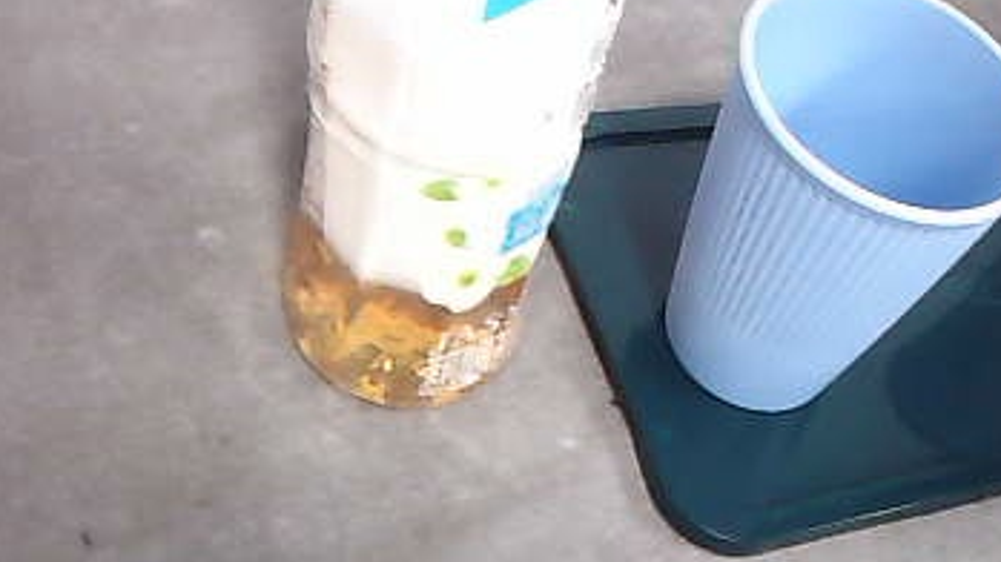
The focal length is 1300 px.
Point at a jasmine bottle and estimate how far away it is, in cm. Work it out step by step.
Position in the image: (460, 58)
Edge pixels: (307, 54), (595, 84)
Size in the image = √((595 - 307)² + (84 - 54)²) = 290 px
Actual size ≈ 6.1 cm
Depth = focal length · actual size / size in the image = 1300 · 6.1 / 290 = 27.3 cm
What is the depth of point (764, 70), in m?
0.343
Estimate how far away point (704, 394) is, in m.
0.394
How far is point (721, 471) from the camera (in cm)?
38.1
